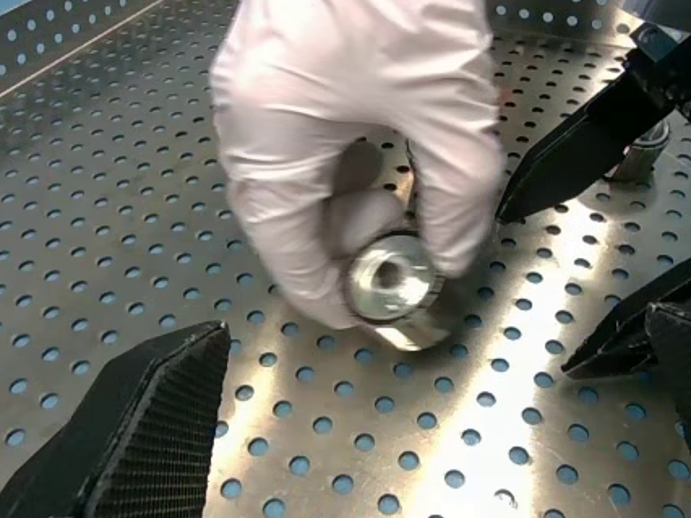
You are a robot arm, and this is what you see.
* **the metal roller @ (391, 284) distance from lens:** 23 cm
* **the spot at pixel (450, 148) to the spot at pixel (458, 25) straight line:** 4 cm
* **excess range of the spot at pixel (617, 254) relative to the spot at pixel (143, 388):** 18 cm
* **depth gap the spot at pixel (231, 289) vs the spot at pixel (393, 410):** 5 cm
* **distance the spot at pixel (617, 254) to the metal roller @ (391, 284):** 10 cm
